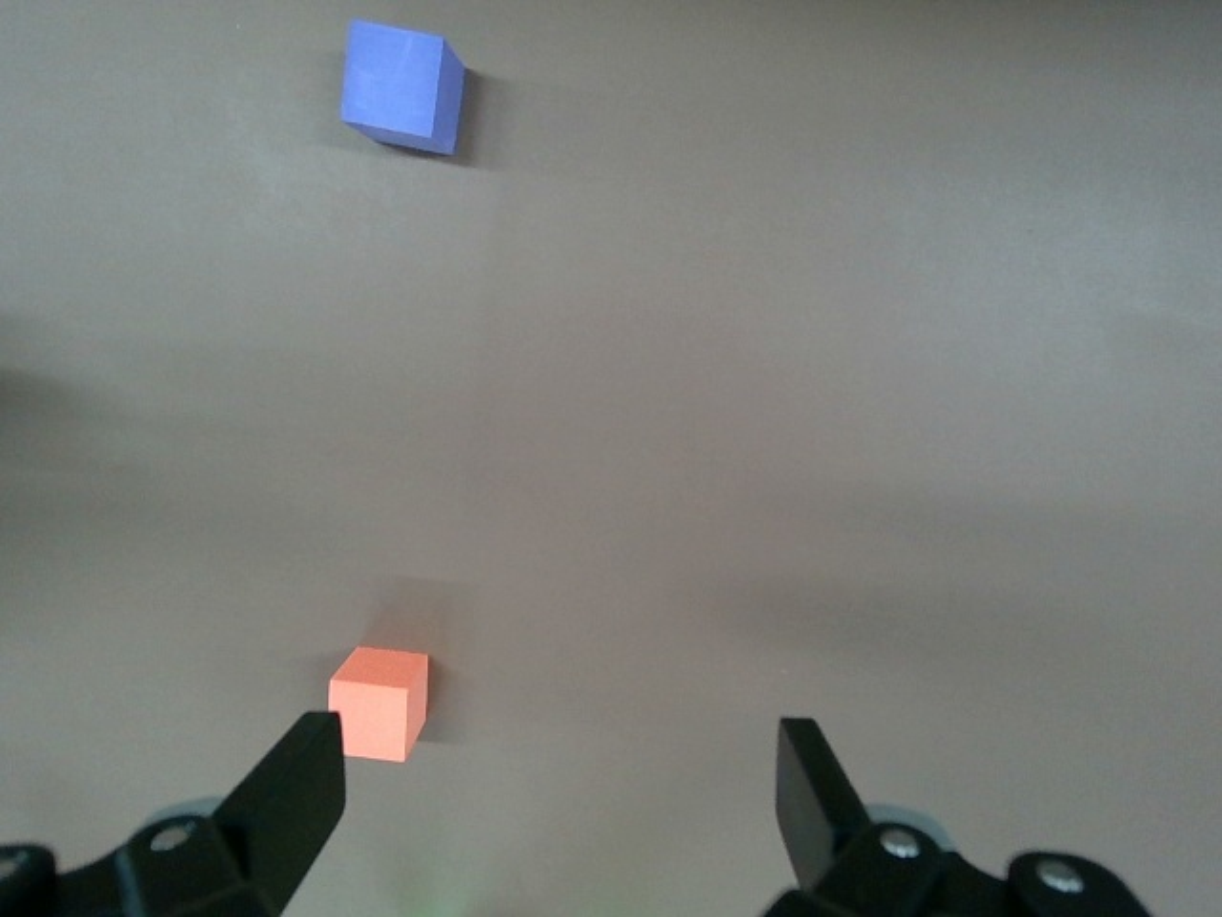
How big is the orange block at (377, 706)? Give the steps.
Actual span ≈ 8.4 cm
Endpoints: (371, 759), (384, 649)
Span in the image = sqrt((384 - 371)^2 + (759 - 649)^2) = 111 px
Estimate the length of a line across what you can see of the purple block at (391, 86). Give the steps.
Actual span ≈ 7.7 cm
Endpoints: (343, 79), (462, 97)
Span in the image = sqrt((462 - 343)^2 + (97 - 79)^2) = 120 px
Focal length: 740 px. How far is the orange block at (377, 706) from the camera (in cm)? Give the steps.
Depth = focal length * actual span / span in the image = 740 * 8.4 / 111 = 56.0 cm
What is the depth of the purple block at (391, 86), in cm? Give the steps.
Depth = focal length * actual span / span in the image = 740 * 7.7 / 120 = 47.5 cm
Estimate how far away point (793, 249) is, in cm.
53.9
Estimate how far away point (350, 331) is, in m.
0.56
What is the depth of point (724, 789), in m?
0.63
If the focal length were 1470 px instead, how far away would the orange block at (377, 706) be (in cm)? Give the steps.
Depth = focal length * actual span / span in the image = 1470 * 8.4 / 111 = 111.2 cm
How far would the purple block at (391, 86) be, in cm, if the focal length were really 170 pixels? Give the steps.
Depth = focal length * actual span / span in the image = 170 * 7.7 / 120 = 10.9 cm
